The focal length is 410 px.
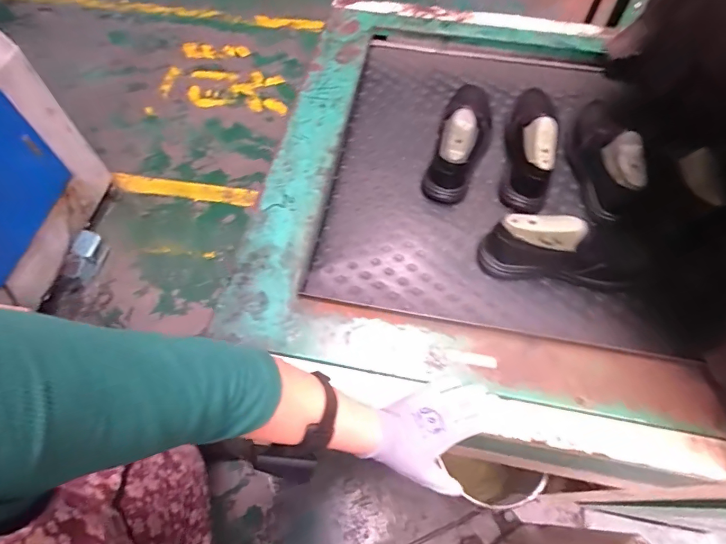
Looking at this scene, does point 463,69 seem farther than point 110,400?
Yes

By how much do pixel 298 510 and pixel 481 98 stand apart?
1.322 m

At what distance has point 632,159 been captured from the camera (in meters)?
0.710

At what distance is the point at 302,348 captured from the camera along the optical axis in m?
0.619

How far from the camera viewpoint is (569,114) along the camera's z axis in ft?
2.889

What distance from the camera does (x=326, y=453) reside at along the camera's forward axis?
1368mm

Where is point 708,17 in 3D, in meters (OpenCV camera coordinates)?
(0.666, -0.491, 0.795)

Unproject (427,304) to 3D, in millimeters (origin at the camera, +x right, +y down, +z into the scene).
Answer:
(105, 53, 675)

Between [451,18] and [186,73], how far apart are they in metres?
1.951

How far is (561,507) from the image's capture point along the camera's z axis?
1346mm

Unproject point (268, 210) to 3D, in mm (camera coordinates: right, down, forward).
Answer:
(-172, -111, 745)

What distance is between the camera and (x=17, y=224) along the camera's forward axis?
1.581 metres

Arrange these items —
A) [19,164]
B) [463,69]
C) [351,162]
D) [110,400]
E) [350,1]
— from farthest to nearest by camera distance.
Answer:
[19,164] > [350,1] > [463,69] > [351,162] > [110,400]

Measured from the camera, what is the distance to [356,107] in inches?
35.17

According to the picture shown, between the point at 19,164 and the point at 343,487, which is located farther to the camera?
the point at 19,164

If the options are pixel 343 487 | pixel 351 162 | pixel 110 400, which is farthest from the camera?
pixel 343 487

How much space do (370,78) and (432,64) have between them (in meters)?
0.163

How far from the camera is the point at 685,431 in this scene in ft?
1.872

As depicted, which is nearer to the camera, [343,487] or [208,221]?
[343,487]

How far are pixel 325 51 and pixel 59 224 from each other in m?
1.472

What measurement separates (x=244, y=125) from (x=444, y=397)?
2.098 meters

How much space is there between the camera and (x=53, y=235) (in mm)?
1750

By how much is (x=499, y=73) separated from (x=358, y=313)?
0.704m
